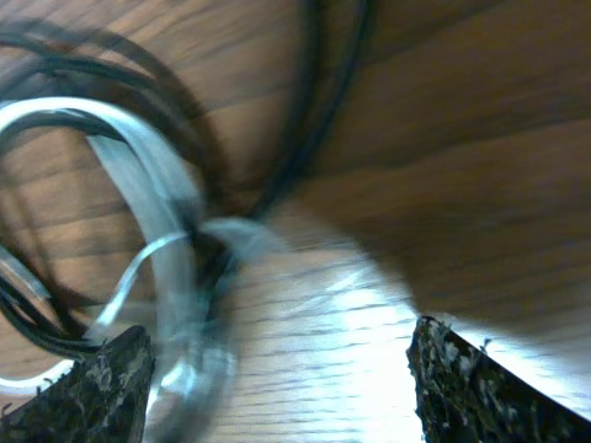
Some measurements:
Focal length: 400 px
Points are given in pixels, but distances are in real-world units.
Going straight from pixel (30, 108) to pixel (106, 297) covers 7.4 centimeters.
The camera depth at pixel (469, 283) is 10.3 centimeters.
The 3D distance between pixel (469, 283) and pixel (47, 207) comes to 14.9 centimeters.
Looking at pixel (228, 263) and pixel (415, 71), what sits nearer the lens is pixel (415, 71).
